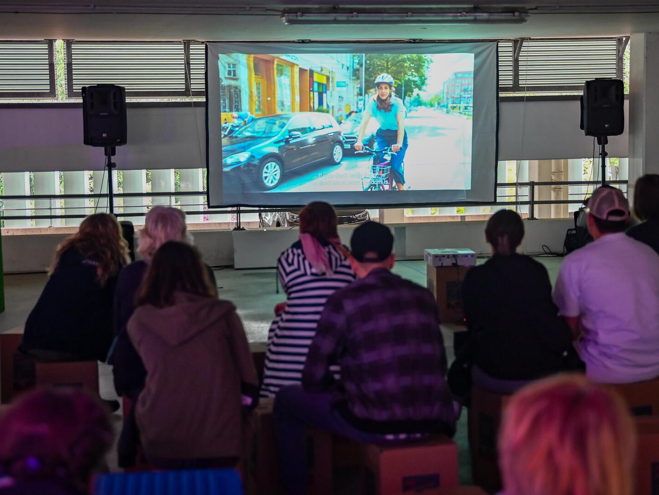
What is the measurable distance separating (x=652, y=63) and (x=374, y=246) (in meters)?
6.93

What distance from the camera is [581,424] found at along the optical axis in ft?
3.65

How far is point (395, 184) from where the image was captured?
29.0 feet

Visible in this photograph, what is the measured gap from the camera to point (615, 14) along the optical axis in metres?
7.29

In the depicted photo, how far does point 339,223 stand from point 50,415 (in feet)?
26.9

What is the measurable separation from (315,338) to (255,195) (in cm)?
616

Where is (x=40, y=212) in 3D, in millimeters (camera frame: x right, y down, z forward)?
(-3913, -469, 11790)

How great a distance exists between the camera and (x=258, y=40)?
8.76 metres

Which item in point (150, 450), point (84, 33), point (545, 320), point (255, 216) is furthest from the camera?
point (255, 216)

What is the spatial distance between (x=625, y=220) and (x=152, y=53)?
280 inches

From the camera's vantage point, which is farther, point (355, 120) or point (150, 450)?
point (355, 120)

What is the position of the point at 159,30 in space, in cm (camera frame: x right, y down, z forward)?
(-157, -200, 799)

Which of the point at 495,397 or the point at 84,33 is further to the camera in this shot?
the point at 84,33

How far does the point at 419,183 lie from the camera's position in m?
8.87

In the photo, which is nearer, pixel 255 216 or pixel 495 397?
pixel 495 397

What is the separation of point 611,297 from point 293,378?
1.21 m

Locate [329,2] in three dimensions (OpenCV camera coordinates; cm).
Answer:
(0, -191, 674)

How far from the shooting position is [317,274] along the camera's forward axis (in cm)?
320

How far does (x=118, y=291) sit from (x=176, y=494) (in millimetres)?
1571

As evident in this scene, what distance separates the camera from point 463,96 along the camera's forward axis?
29.0ft

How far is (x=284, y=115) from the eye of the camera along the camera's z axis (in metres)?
8.66

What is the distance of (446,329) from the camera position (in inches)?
242

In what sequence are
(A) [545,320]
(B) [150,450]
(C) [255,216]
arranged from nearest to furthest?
(B) [150,450]
(A) [545,320]
(C) [255,216]
